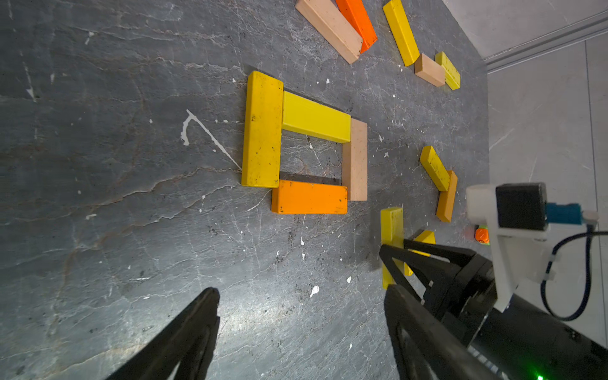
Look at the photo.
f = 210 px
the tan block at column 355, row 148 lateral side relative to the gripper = right
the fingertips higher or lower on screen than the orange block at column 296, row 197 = lower
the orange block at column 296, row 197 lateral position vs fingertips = 0.6 cm to the left
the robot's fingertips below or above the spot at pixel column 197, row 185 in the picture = below
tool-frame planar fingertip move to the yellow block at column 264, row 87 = 3.2 cm to the left; 7.3 cm up
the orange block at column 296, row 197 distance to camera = 19.4 cm
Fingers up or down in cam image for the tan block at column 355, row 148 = up
